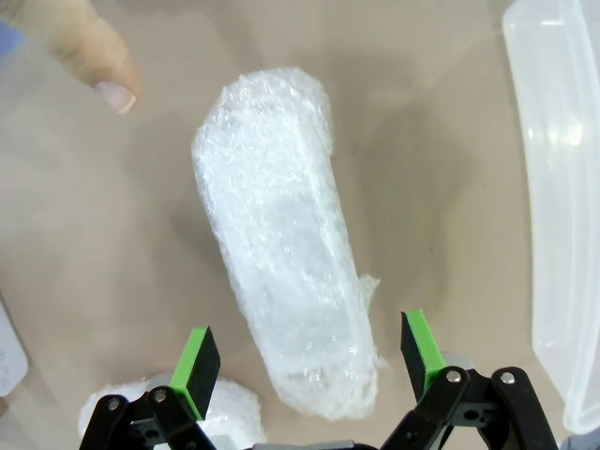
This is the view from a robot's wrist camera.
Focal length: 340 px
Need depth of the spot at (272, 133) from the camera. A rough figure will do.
Roughly 5 inches
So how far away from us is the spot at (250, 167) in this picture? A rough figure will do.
Roughly 5 inches
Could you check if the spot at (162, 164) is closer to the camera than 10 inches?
Yes
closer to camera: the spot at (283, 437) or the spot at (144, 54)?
The spot at (144, 54)
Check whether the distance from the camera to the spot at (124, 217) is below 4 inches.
No
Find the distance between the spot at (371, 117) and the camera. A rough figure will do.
Roughly 8 inches
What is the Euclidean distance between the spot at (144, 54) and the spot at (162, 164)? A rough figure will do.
Roughly 3 inches
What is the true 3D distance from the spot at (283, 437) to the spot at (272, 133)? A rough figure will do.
Roughly 11 inches
